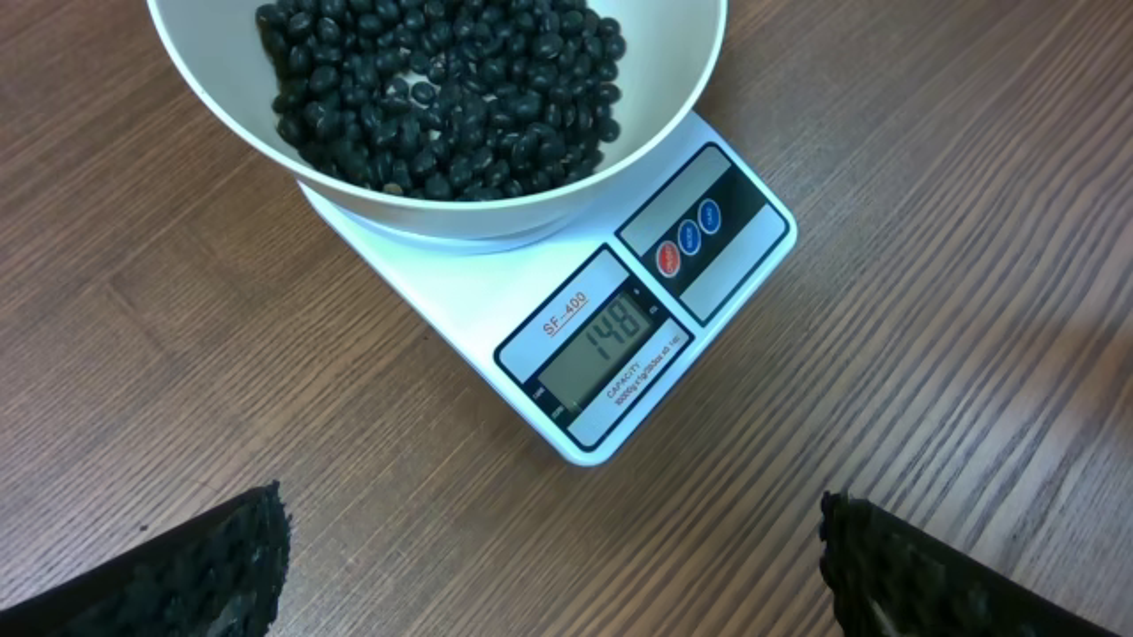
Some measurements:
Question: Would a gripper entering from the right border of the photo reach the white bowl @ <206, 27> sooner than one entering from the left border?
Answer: No

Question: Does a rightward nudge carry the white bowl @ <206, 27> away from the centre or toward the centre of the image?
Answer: Toward the centre

